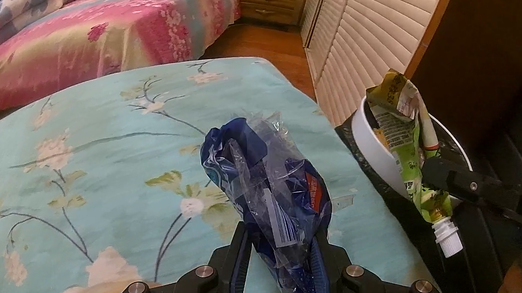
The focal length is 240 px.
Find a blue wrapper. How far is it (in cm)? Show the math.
Pixel: (276, 191)
Edges: (246, 225), (321, 177)
Apparent size = √((321 − 246)² + (225 − 177)²) = 89 px
Real size ≈ 4.2 cm
Distance from the camera = focal length × real size ÷ apparent size = 240 × 4.2 ÷ 89 = 11.3 cm
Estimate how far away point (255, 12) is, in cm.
175.5
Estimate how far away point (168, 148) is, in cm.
20.5
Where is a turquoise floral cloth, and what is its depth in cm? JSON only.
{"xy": [95, 196], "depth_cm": 15.5}
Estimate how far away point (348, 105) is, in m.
0.845
